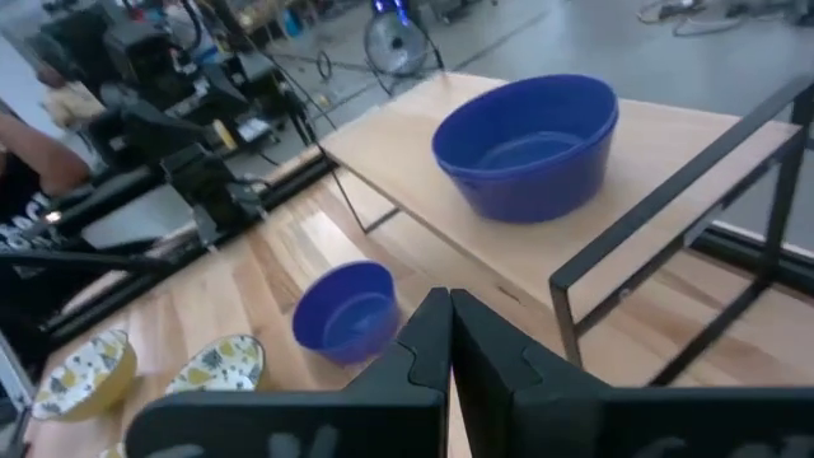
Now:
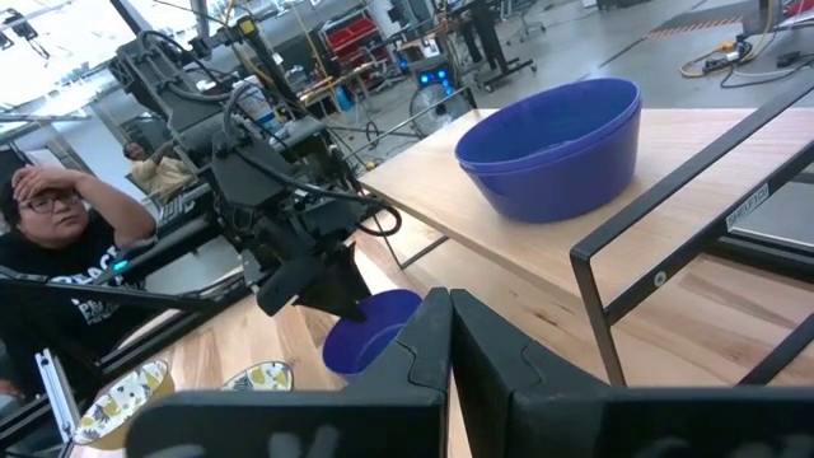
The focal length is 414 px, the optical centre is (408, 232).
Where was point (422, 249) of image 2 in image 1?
[386, 213]
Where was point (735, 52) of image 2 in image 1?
[690, 0]
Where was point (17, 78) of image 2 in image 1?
out of view
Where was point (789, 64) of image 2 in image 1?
[736, 14]
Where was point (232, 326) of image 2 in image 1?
[190, 288]
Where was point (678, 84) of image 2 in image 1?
[635, 30]
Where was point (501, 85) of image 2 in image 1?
[460, 18]
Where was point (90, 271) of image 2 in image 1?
[16, 221]
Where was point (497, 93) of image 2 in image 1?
[456, 27]
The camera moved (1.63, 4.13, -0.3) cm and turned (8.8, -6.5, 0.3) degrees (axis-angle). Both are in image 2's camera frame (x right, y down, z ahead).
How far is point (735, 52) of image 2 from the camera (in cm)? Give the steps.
In image 1: (690, 0)
Lens distortion: small
Without the rotation = (690, 0) rotated by (-8.8, 6.5, -0.3) degrees = (739, 60)
Parallax in y = 60 - 52 = 8 px, too small to triangulate
Depth by eye ≈ 302.3 cm
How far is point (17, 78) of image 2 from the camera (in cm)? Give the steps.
In image 1: out of view, so can't triangulate
Depth by eye ≈ 347.6 cm
